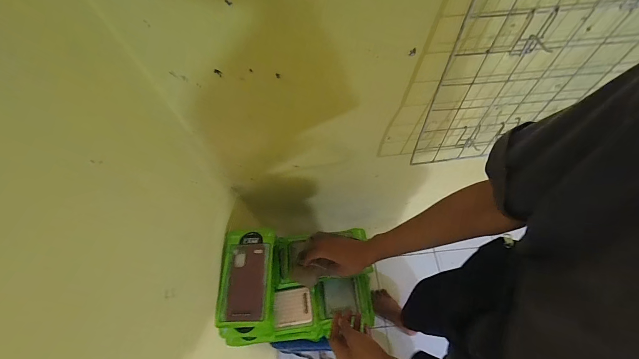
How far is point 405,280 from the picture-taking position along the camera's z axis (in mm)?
1288

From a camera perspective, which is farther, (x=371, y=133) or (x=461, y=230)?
(x=371, y=133)

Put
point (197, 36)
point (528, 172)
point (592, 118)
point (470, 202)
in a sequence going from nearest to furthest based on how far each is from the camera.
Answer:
point (592, 118) → point (528, 172) → point (197, 36) → point (470, 202)

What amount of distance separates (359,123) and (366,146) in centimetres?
10.0

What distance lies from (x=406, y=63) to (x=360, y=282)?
1.766 feet

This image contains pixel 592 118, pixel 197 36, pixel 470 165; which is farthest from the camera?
pixel 470 165

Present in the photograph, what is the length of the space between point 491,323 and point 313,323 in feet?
1.248

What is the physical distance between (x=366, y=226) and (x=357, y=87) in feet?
2.628

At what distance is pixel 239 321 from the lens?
599 mm

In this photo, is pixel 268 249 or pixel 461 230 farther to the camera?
pixel 268 249

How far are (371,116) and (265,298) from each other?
1.475 ft

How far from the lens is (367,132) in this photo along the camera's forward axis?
631mm

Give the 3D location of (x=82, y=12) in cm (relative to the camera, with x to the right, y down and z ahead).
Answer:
(-28.7, -20.2, 34.3)

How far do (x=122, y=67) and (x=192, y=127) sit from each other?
5.94 inches

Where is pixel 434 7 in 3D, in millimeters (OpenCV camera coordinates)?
(158, -236, 388)

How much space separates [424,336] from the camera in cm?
114.4

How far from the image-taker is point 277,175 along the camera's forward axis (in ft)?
2.506

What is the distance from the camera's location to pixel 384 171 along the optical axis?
2.611 ft

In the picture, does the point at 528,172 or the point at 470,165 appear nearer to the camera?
the point at 528,172

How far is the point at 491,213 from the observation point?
1.395 feet

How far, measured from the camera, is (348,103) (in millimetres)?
538

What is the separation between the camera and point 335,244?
59.2 centimetres

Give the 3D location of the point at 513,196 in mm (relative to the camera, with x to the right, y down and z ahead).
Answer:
(242, 21, 354)
